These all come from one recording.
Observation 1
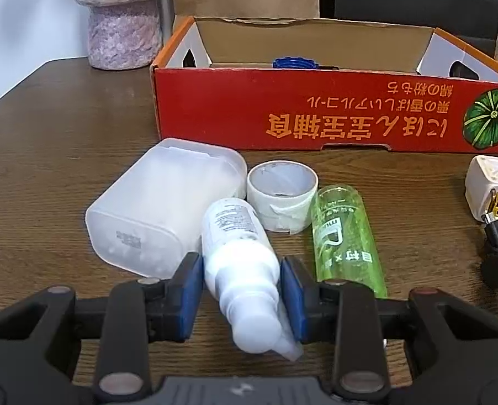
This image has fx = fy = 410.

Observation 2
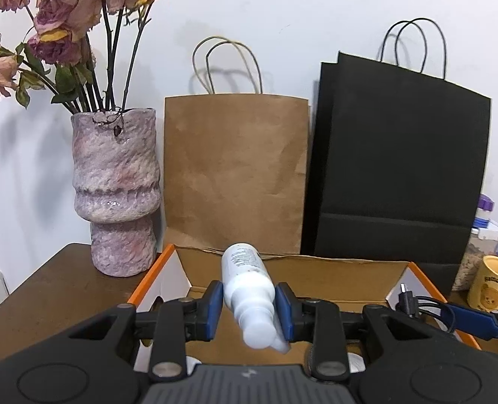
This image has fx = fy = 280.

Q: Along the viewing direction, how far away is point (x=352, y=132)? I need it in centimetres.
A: 31.0 centimetres from the camera.
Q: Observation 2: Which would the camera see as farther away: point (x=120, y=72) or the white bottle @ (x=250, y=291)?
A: It would be point (x=120, y=72).
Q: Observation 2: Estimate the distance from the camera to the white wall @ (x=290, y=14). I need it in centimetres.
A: The depth is 36.2 centimetres.
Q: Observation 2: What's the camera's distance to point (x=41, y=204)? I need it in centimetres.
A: Its depth is about 47.7 centimetres.
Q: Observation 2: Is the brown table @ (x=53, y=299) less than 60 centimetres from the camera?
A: yes
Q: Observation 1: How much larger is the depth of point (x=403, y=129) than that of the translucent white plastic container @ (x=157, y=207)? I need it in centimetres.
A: The gap is 11.2 centimetres.
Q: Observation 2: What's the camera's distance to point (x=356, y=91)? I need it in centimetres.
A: The camera is 29.7 centimetres from point (x=356, y=91).
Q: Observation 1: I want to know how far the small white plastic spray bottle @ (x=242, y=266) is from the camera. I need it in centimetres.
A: 13.2 centimetres.
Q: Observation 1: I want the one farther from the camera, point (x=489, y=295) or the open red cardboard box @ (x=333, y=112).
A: It would be the open red cardboard box @ (x=333, y=112).
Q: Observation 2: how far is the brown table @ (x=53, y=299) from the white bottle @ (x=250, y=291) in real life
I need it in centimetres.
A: Around 34.0 centimetres, point to point.
